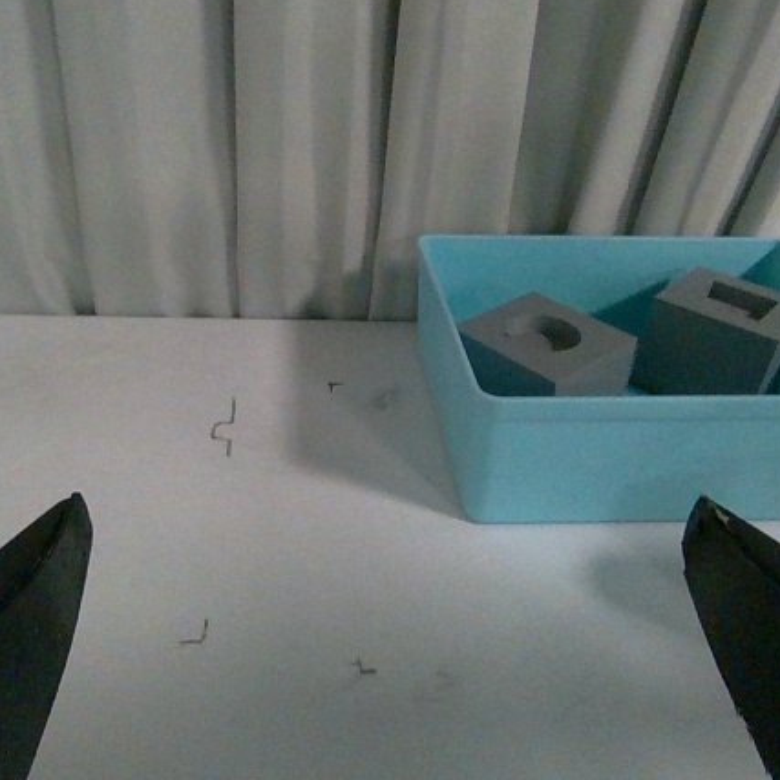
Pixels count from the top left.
**Question:** From this vantage point, how far off is the box at (536, 446) (millimeters)?
**Answer:** 422

**Question:** Relative to my fingertips, how far to the side is the box at (536, 446) (millimeters)?
**Answer:** right by 125

